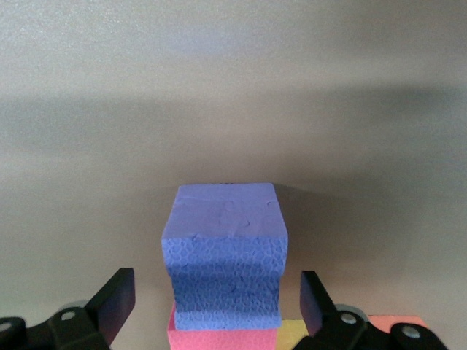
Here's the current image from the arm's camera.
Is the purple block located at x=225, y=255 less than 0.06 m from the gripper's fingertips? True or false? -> True
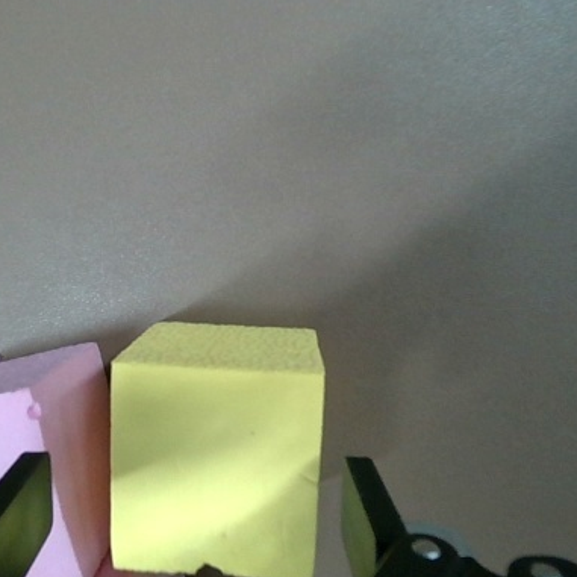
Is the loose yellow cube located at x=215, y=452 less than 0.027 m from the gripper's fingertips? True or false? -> True
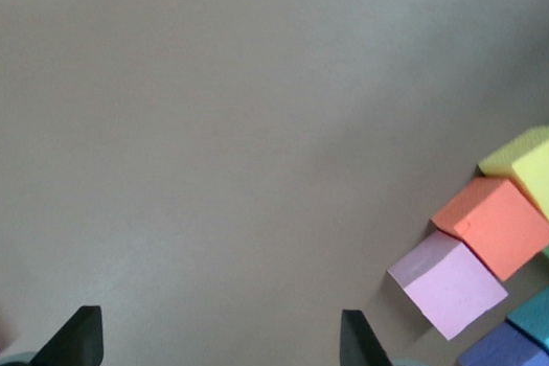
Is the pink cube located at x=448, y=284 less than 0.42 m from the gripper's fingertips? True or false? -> True
